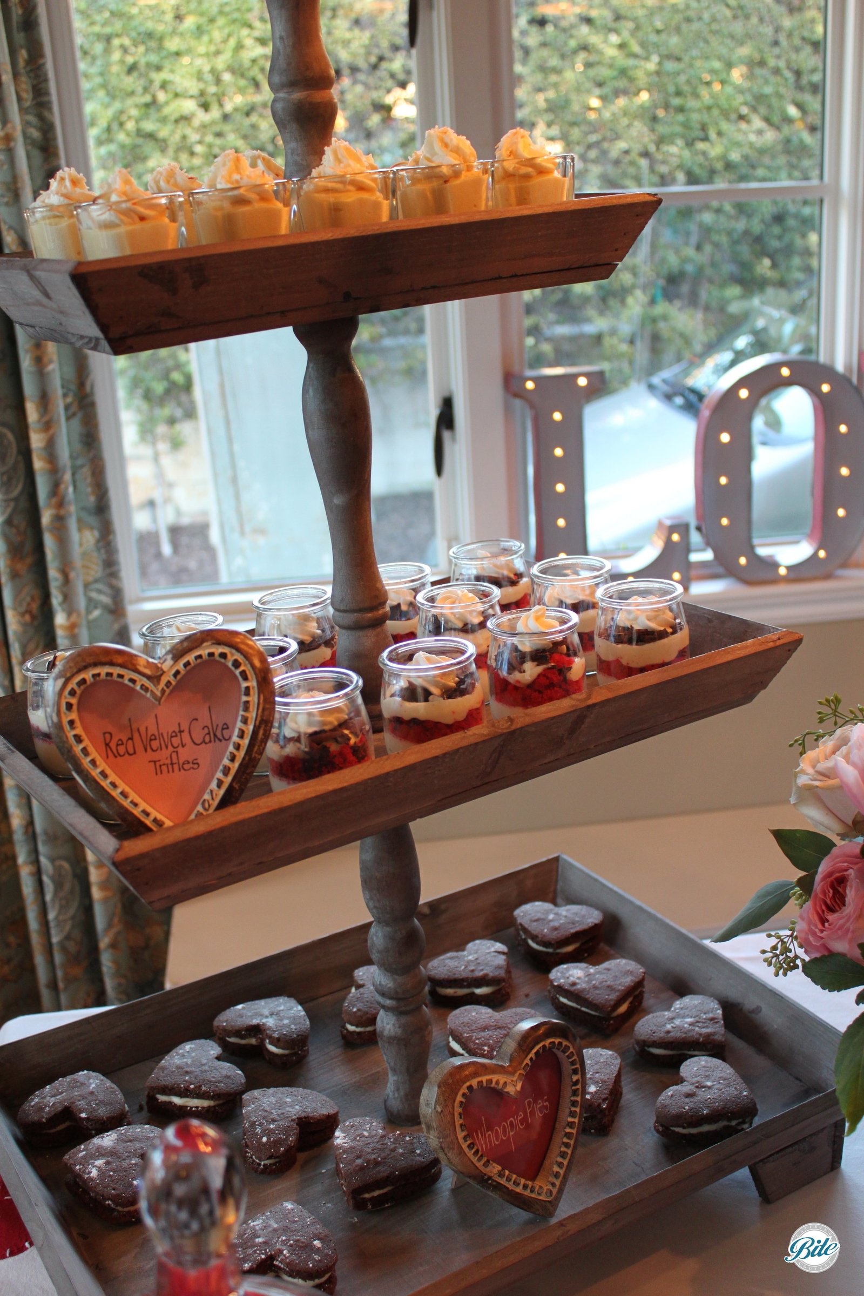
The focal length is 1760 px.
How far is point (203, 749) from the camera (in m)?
0.995
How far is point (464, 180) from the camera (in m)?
1.022
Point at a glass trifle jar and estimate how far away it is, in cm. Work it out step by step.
Location: (429, 691)
Endpoints: (387, 750), (465, 640)
Apparent size = sqrt((465 - 387)^2 + (750 - 640)^2) = 135 px
Actual size ≈ 8.0 cm
Depth = focal length * actual size / apparent size = 1760 * 8.0 / 135 = 104.3 cm
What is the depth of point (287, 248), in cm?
96.0
